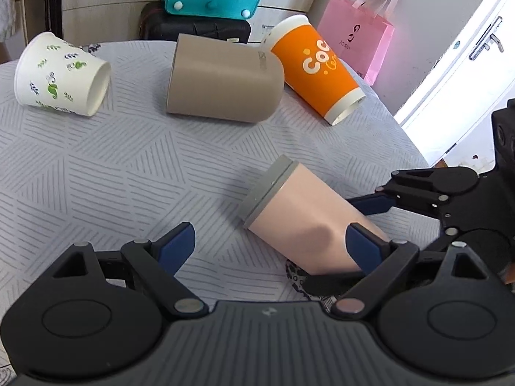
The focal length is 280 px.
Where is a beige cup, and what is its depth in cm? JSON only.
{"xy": [292, 209], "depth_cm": 17.1}
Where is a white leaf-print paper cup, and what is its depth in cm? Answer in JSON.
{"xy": [58, 76], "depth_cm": 17.1}
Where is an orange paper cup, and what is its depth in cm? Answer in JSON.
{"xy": [314, 71], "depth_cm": 31.0}
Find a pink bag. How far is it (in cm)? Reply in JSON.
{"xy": [359, 35], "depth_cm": 89.1}
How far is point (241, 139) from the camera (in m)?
0.271
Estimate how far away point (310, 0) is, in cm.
112.0
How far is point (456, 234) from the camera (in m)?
0.138
